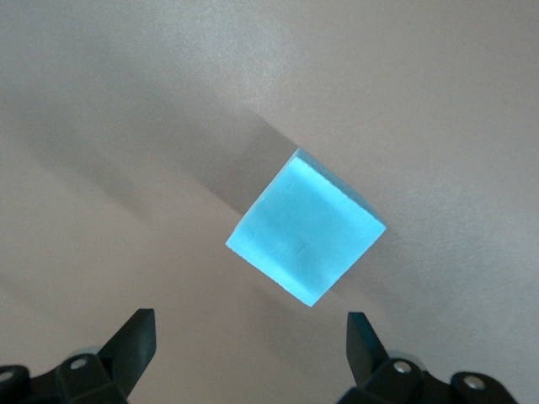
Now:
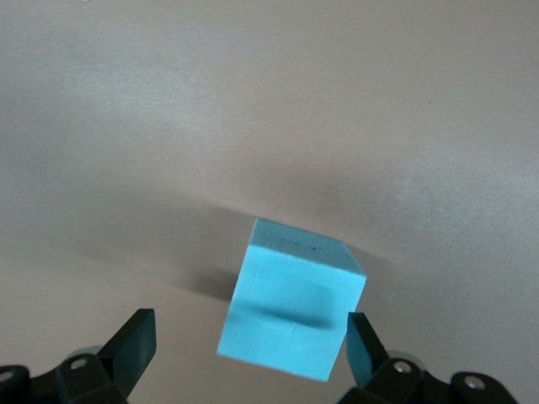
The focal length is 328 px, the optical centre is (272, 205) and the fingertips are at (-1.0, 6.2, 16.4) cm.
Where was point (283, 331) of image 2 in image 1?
[291, 248]
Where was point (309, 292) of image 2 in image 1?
[329, 222]
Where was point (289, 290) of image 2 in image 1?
[312, 214]
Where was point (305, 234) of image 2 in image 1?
[337, 179]
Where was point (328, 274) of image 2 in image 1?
[354, 212]
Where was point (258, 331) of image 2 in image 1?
[268, 241]
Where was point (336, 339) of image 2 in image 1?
[335, 273]
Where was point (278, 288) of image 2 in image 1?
[303, 208]
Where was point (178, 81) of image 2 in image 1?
out of view
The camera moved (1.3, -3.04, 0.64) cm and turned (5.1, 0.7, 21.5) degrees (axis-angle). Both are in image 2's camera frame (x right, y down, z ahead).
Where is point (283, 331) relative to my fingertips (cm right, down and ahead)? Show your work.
In image 1: (291, 248)
Lens distortion: small
Corrected for the turn = (291, 248) rotated by (-5.1, -0.7, -21.5) degrees = (307, 268)
Shift in y = 268 - 331 = -63 px
Pixels from centre = 268 - 205 = 63 px
Depth = (focal length · move down - pixels from centre · move ahead) / shift = (328 · (-3.04) - 63 · 0.64) / (-63) = (-997.12 - 40.32) / (-63) = -1037.44 / (-63) = 16.5 cm
Right of the camera = (x - centre x) · depth / focal length = (283 - 272) · 16.5 / 328 = 0.6 cm
Down from the camera = (y - centre y) · depth / focal length = (331 - 205) · 16.5 / 328 = 6.3 cm
From the fingertips = (right, down, depth) - fingertips = (0.6, 6.3, 16.5) - (-1.0, 6.2, 16.4) = (1.6, 0.1, 0.1) cm
Between the fingers? yes
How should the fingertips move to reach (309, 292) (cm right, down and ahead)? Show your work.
In image 1: (329, 222)
Lens distortion: small
Corrected for the turn = (329, 222) rotated by (-5.1, -0.7, -21.5) degrees = (333, 229)
Shift in y = 229 - 292 = -63 px
Pixels from centre = 229 - 205 = 24 px
Depth = (focal length · move down - pixels from centre · move ahead) / shift = (328 · (-3.04) - 24 · 0.64) / (-63) = (-997.12 - 15.36) / (-63) = -1012.48 / (-63) = 16.1 cm
Right of the camera = (x - centre x) · depth / focal length = (309 - 272) · 16.1 / 328 = 1.8 cm
Down from the camera = (y - centre y) · depth / focal length = (292 - 205) · 16.1 / 328 = 4.3 cm
From the fingertips = (right, down, depth) - fingertips = (1.8, 4.3, 16.1) - (-1.0, 6.2, 16.4) = (2.8, -1.9, -0.3) cm
Between the fingers? no
